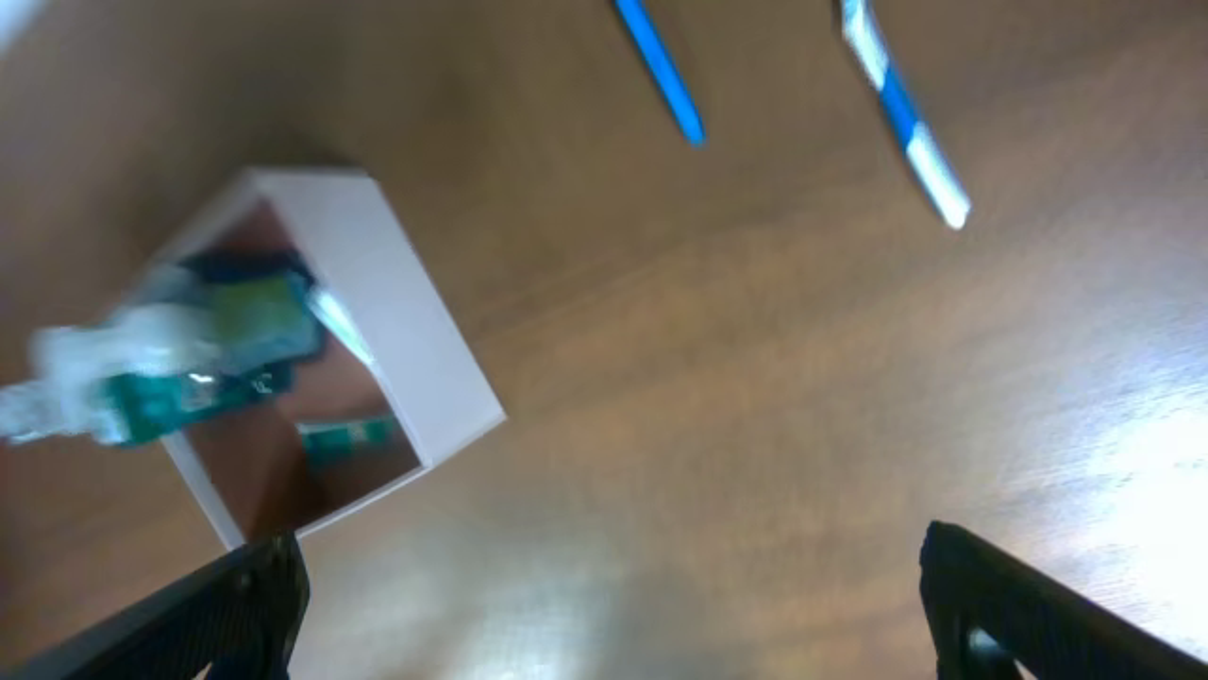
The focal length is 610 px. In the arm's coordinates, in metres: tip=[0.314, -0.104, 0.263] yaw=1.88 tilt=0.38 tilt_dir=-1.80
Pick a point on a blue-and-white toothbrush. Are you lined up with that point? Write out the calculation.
Blue-and-white toothbrush: pixel (861, 34)
Spot straight below the gripper: (758, 291)
Error right in the image: about 0.042 m
Error up in the image: about 0.131 m
Image right, in the arm's axes = (cos(yaw), sin(yaw)) = (cos(1.88), sin(1.88)) = (-0.304, 0.953)
Image up, in the arm's axes = (-sin(yaw), cos(yaw)) = (-0.953, -0.304)
Move = error right * image right + error up * image up = 0.042 * (-0.304, 0.953) + 0.131 * (-0.953, -0.304) = (-0.138, 0.000) m
New position = tip + move = (0.314, -0.104) + (-0.138, 0.000) = (0.176, -0.104) m
Distance to move = sqrt((-0.138)^2 + 0.000^2) = 0.138 m
Lined up (within 0.02 m)? 0.138 >= 0.02, so no
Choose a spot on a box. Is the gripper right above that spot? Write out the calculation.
Box: pixel (316, 210)
Spot straight below the gripper: (758, 291)
Error right in the image: about -0.248 m
Error up in the image: about 0.043 m
Image right, in the arm's axes = (cos(yaw), sin(yaw)) = (cos(1.88), sin(1.88)) = (-0.304, 0.953)
Image up, in the arm's axes = (-sin(yaw), cos(yaw)) = (-0.953, -0.304)
Move = error right * image right + error up * image up = -0.248 * (-0.304, 0.953) + 0.043 * (-0.953, -0.304) = (0.034, -0.249) m
New position = tip + move = (0.314, -0.104) + (0.034, -0.249) = (0.348, -0.353) m
Distance to move = sqrt(0.034^2 + (-0.249)^2) = 0.251 m
Lined up (within 0.02 m)? 0.251 >= 0.02, so no
